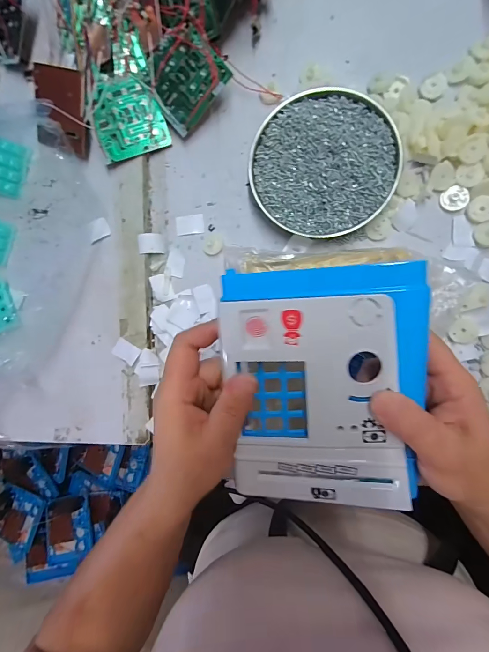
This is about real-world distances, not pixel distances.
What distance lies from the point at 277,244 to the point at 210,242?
0.07 meters

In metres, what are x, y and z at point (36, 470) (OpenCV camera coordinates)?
(-0.619, 0.431, 0.934)

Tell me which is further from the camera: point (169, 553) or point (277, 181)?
point (277, 181)

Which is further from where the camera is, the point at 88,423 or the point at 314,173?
the point at 88,423

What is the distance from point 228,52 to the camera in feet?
1.06

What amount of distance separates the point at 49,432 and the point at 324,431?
307mm

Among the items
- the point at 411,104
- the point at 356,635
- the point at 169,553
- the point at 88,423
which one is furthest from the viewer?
the point at 88,423

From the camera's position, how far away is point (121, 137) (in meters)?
0.33

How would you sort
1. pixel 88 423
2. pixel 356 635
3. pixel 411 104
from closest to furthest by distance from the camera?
pixel 356 635 < pixel 411 104 < pixel 88 423

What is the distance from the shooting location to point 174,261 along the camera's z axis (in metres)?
0.34

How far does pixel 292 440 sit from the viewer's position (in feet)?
0.71

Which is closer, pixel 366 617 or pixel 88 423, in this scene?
pixel 366 617

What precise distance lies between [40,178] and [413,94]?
39.8 centimetres

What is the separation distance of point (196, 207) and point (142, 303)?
0.12 m

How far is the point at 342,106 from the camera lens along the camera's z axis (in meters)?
0.29

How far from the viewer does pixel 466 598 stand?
0.21 metres

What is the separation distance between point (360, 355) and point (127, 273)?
0.833 ft

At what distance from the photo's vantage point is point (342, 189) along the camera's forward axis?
292 mm

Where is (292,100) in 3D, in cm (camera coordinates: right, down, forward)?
(4.6, -21.5, 29.8)

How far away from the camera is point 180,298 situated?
0.33 m

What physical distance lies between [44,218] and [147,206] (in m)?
0.12

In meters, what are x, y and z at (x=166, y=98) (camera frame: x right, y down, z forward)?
(-0.078, -0.229, 0.317)

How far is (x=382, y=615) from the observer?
193mm
